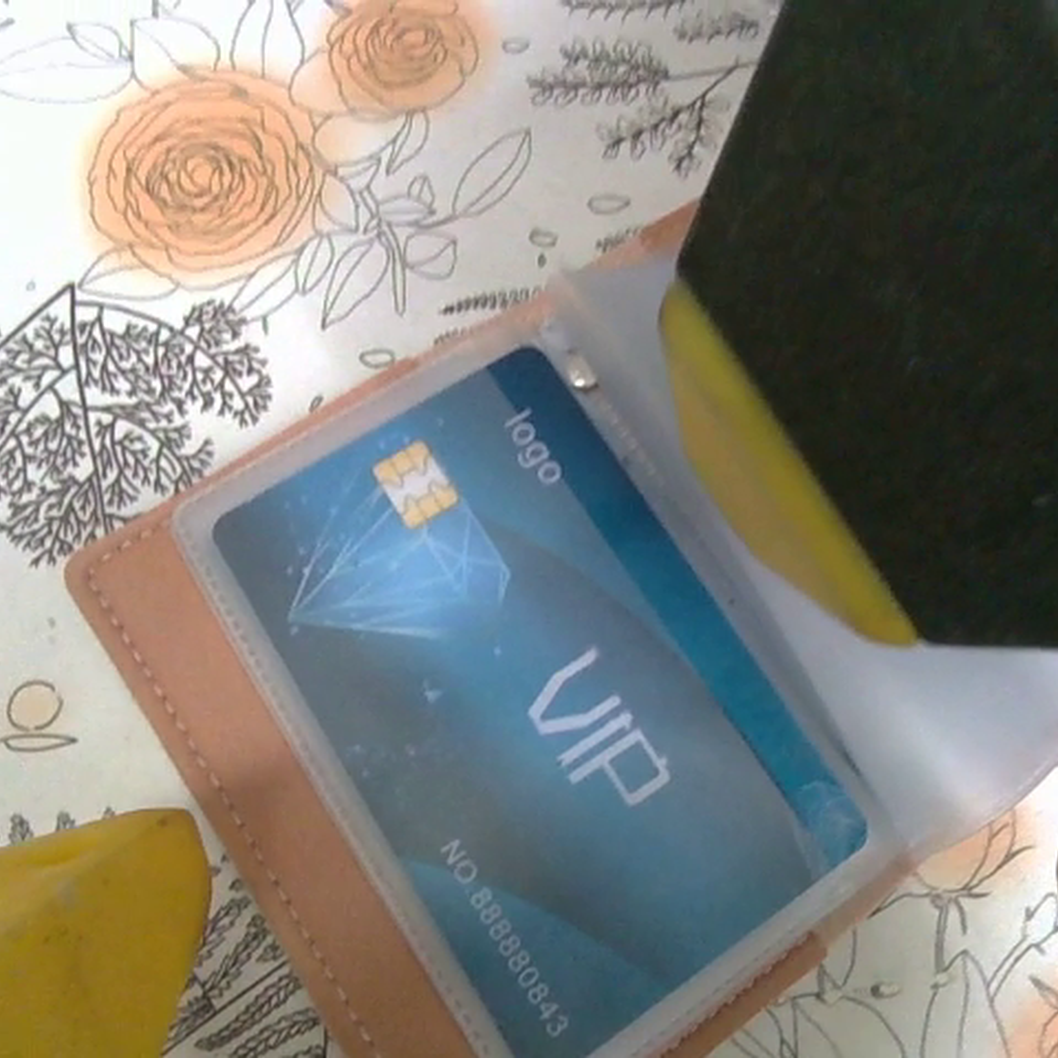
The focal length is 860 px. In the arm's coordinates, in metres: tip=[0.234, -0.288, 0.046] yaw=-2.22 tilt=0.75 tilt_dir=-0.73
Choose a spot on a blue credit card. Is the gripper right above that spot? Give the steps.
Blue credit card: pixel (596, 792)
Where the gripper would land: (621, 835)
Offset right in the image ≈ -0.003 m
Offset up in the image ≈ 0.006 m
Image right, in the arm's axes = (cos(yaw), sin(yaw)) = (cos(-2.22), sin(-2.22)) = (-0.605, -0.797)
Image up, in the arm's axes = (-sin(yaw), cos(yaw)) = (0.797, -0.605)
Move = offset right × image right + offset up × image up = -0.003 × (-0.605, -0.797) + 0.006 × (0.797, -0.605) = (0.007, -0.001) m
Target = tip + move = (0.234, -0.288) + (0.007, -0.001) = (0.241, -0.289) m
Distance to move = √(0.007² + (-0.001)²) = 0.007 m
Lined up (within 0.02 m)? 0.007 < 0.02, so yes
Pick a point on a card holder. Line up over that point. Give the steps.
Card holder: pixel (391, 986)
Where the gripper would land: (621, 835)
Offset right in the image ≈ -0.030 m
Offset up in the image ≈ -0.018 m
Image right, in the arm's axes = (cos(yaw), sin(yaw)) = (cos(-2.22), sin(-2.22)) = (-0.605, -0.797)
Image up, in the arm's axes = (-sin(yaw), cos(yaw)) = (0.797, -0.605)
Move = offset right × image right + offset up × image up = -0.030 × (-0.605, -0.797) + (-0.018) × (0.797, -0.605) = (0.004, 0.035) m
Target = tip + move = (0.234, -0.288) + (0.004, 0.035) = (0.238, -0.253) m
Distance to move = √(0.004² + 0.035²) = 0.035 m
Lined up before the move (within 0.02 m)? 0.035 ≥ 0.02, so no
